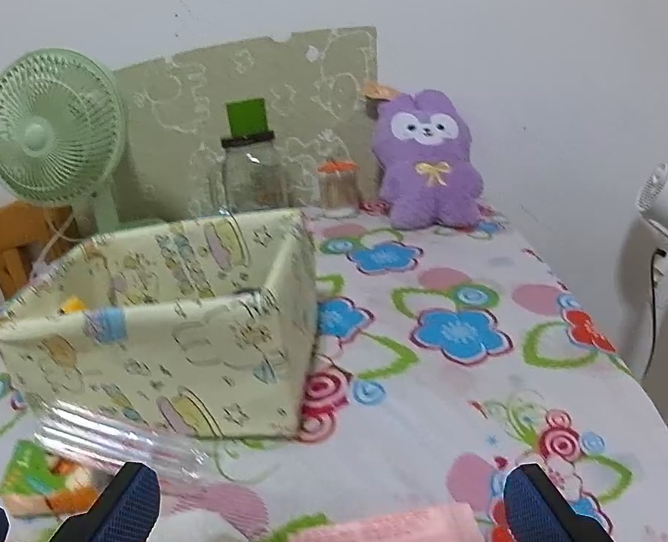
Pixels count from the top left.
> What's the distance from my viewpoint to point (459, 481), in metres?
0.216
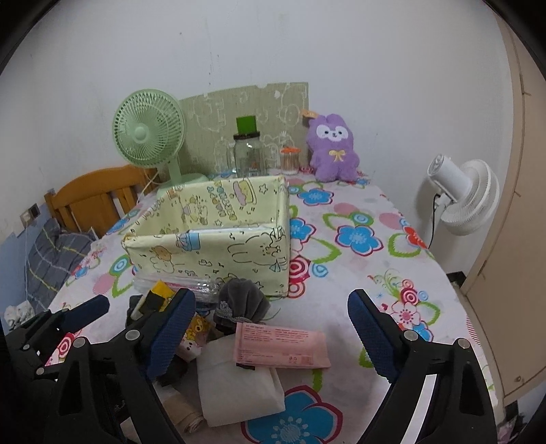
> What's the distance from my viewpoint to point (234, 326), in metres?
0.187
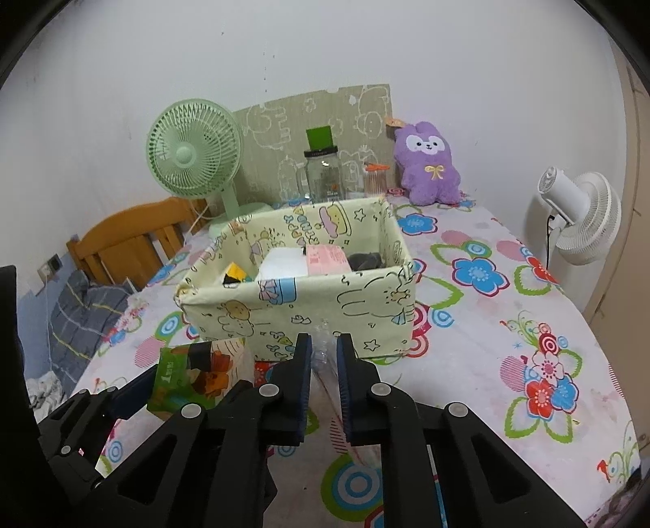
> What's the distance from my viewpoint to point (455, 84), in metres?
0.425
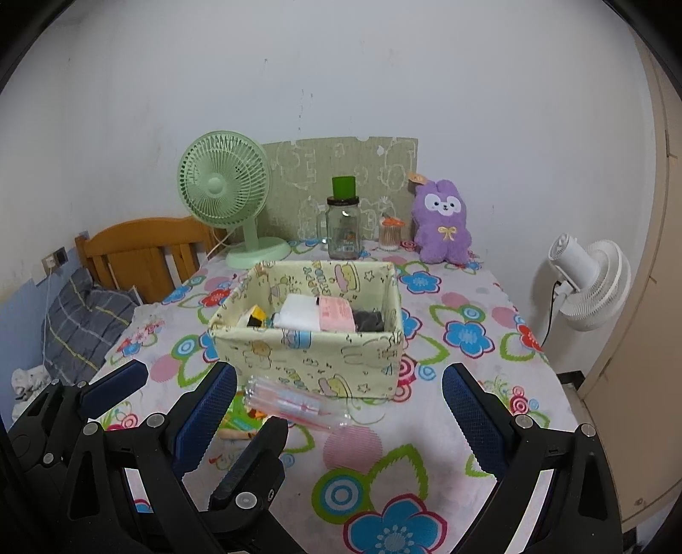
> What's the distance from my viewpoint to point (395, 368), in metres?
0.243
